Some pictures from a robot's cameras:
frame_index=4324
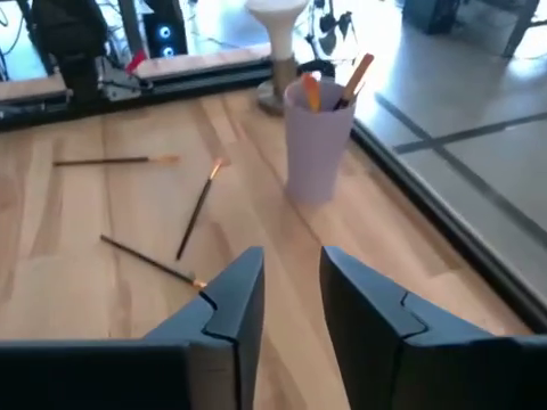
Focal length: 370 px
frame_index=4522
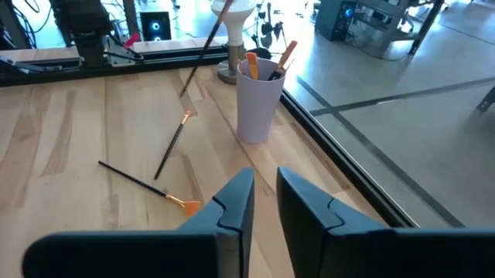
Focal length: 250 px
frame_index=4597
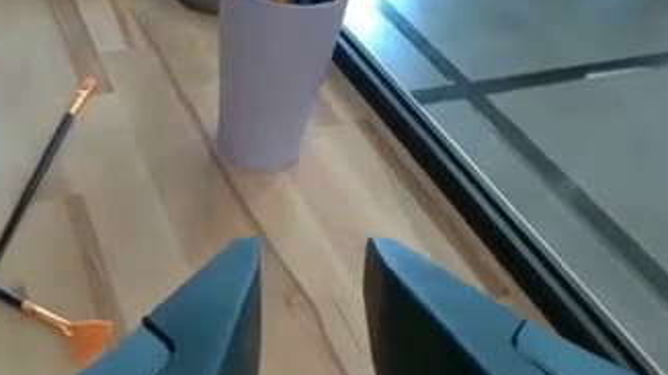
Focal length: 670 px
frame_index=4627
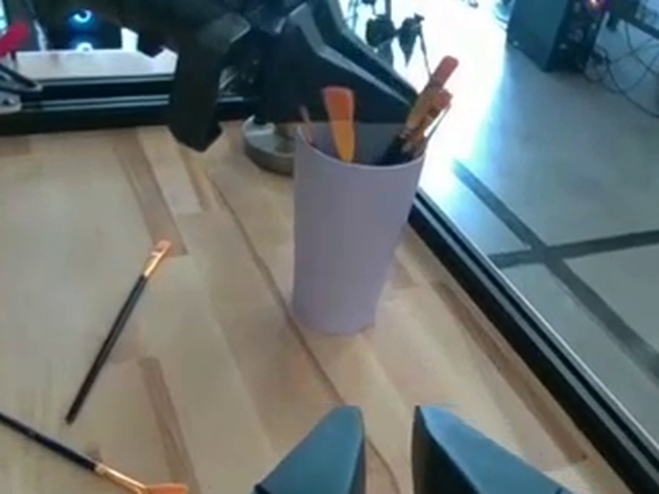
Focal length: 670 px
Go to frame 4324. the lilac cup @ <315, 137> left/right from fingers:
4.1 cm to the right
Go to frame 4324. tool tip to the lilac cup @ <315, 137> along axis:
28.7 cm
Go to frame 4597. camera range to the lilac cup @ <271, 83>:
39.7 cm
